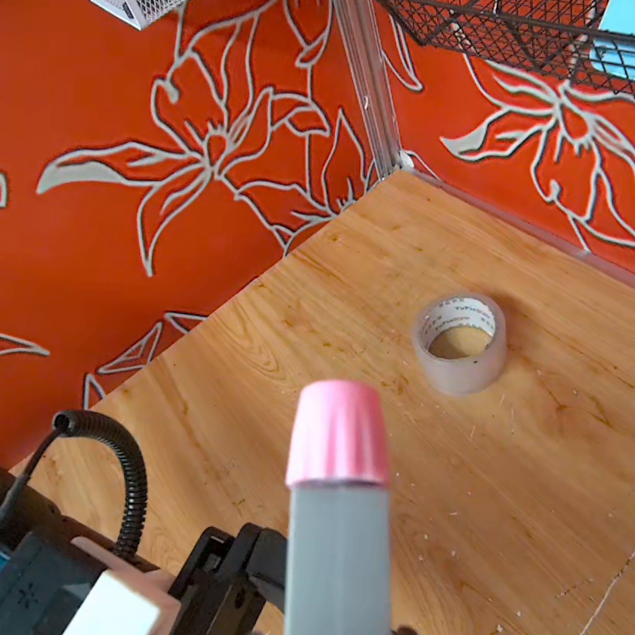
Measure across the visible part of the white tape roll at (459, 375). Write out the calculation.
Actual size ≈ 10.2 cm
Opposite edges: (447, 297), (478, 390)
Apparent size = √((478 - 447)² + (390 - 297)²) = 98 px
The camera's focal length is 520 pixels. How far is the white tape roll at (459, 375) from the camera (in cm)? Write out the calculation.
Distance = focal length × actual size / apparent size = 520 × 10.2 / 98 = 54.1 cm
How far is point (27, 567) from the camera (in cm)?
15.6
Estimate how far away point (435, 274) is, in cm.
64.7
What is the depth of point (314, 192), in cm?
80.4
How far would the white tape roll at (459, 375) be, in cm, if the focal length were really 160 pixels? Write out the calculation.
Distance = focal length × actual size / apparent size = 160 × 10.2 / 98 = 16.7 cm
